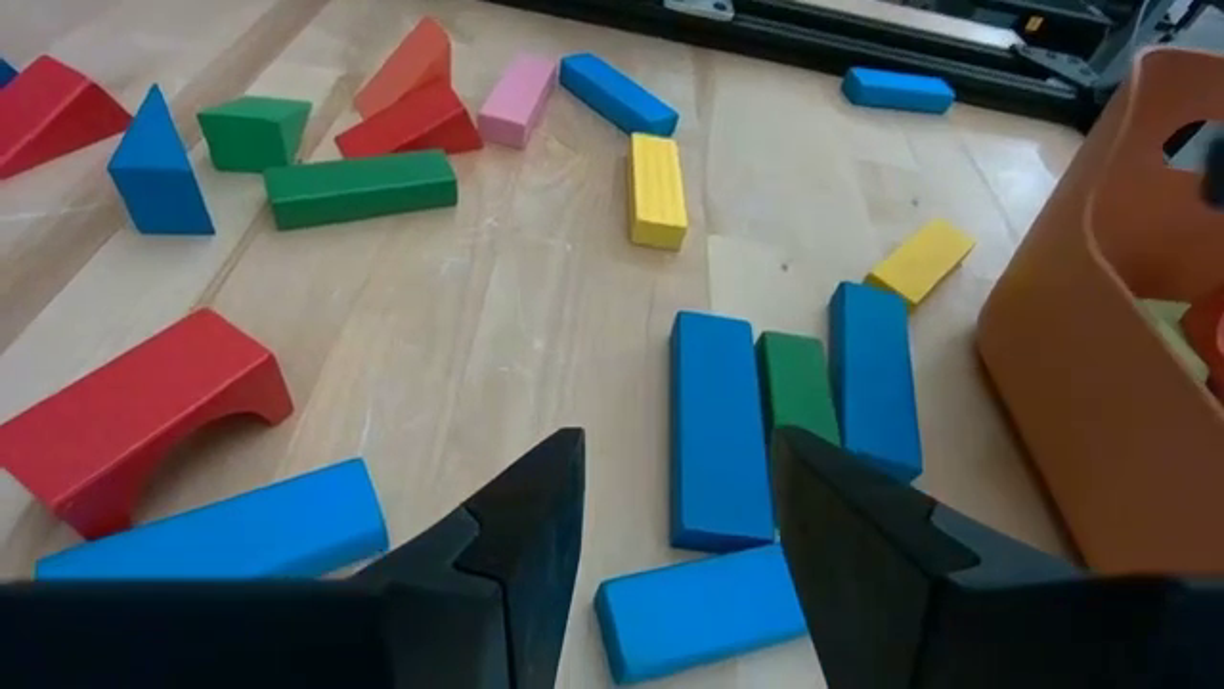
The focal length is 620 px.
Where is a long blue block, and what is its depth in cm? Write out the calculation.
Position in the image: (720, 467)
Edge pixels: (672, 432), (762, 432)
Size in pixels = 762 - 672 = 90 px
Actual size ≈ 3.1 cm
Depth = focal length · actual size / size in pixels = 620 · 3.1 / 90 = 21.4 cm
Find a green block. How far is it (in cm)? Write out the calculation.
Position in the image: (364, 188)
Edge pixels: (271, 200), (455, 173)
Size in pixels = √((455 - 271)² + (200 - 173)²) = 186 px
Actual size ≈ 7.2 cm
Depth = focal length · actual size / size in pixels = 620 · 7.2 / 186 = 24.0 cm
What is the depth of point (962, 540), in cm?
6.6
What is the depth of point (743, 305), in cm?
27.0
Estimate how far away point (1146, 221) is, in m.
0.269
